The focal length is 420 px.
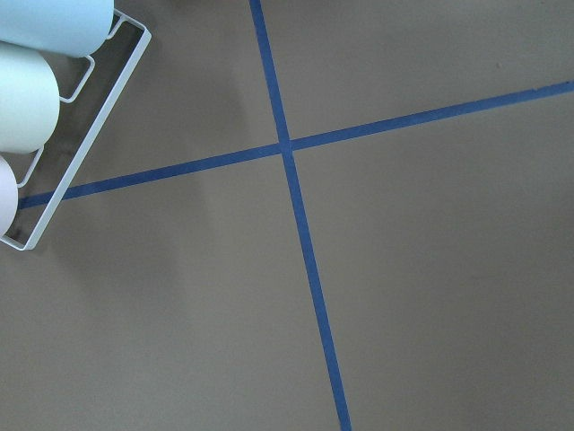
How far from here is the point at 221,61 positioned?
38.2cm

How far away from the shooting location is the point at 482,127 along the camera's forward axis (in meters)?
0.382

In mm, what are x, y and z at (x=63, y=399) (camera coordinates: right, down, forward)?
(-205, 165, 379)

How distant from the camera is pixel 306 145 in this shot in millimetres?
382

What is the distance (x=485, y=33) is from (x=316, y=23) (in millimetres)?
156

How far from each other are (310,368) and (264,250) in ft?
0.380

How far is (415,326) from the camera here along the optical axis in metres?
0.381

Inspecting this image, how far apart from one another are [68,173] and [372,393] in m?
0.339

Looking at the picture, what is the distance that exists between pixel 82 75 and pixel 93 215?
127 mm

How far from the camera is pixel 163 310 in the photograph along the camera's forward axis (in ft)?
1.249

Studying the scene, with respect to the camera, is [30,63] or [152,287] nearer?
[30,63]

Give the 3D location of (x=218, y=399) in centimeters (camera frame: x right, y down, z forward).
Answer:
(-6.3, 16.5, 38.0)

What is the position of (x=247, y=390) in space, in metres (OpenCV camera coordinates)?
(-0.036, 0.157, 0.380)

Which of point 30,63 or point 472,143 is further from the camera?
point 472,143

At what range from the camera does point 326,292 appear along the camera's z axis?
38.1 centimetres

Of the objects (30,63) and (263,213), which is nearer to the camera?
(30,63)

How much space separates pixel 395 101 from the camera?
383 mm

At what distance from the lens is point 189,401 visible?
1.246 ft

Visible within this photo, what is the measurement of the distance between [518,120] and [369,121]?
0.138 m

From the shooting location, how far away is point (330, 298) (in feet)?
1.250

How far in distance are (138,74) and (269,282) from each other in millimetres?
224
